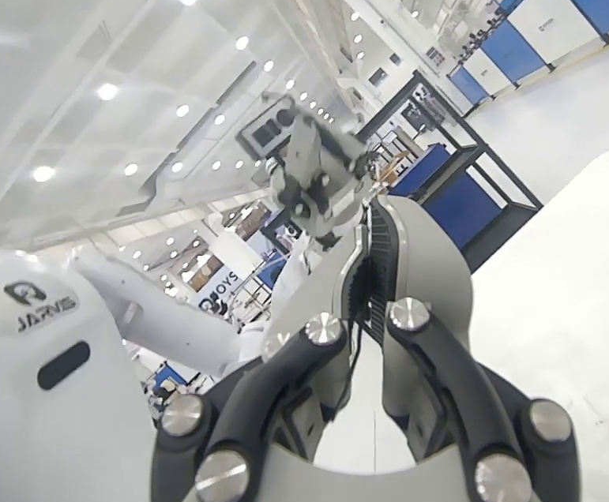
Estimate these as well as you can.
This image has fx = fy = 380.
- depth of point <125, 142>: 5.28 m
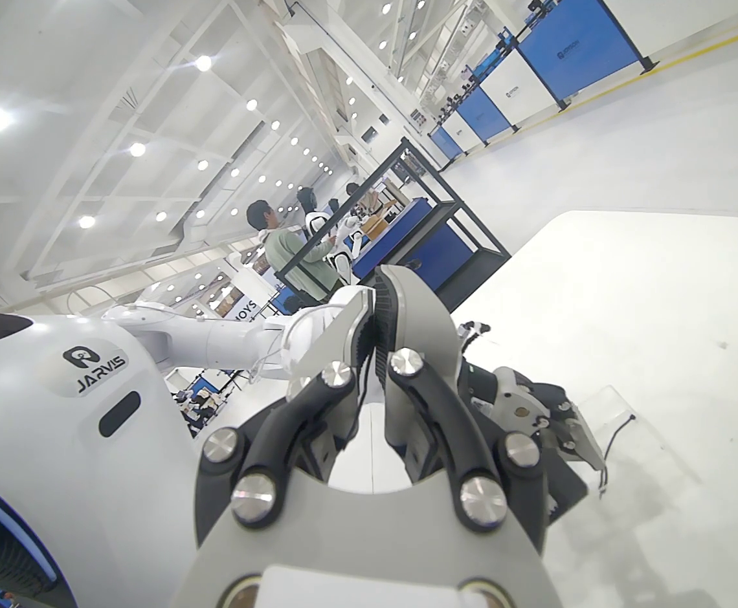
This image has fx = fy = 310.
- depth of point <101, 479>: 0.31 m
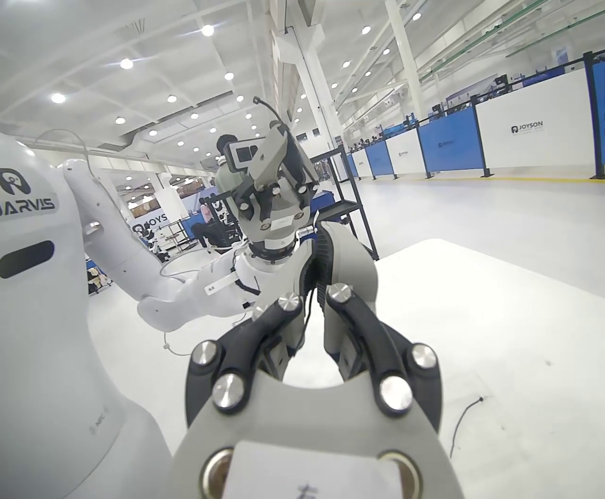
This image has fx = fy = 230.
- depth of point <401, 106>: 5.24 m
